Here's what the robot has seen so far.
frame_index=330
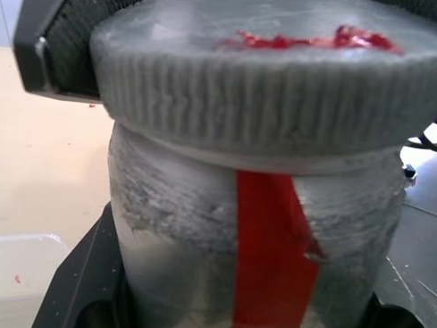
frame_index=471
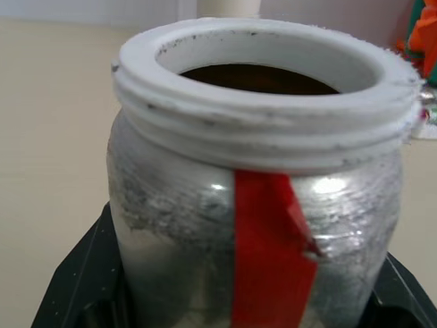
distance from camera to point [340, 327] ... 0.059 m.
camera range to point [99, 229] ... 0.070 m.
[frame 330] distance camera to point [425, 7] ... 0.066 m.
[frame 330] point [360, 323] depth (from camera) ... 0.062 m.
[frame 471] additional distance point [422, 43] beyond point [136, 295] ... 0.421 m.
